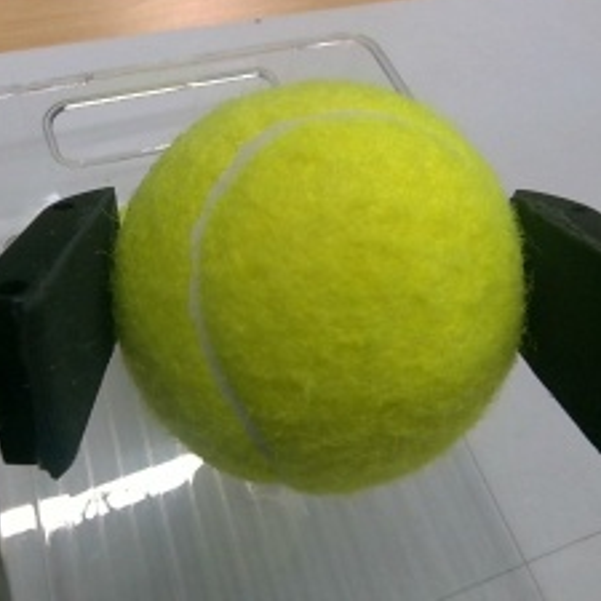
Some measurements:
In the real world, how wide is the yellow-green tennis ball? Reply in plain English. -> My estimate is 66 millimeters.
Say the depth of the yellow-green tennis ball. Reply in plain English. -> Roughly 80 millimeters.
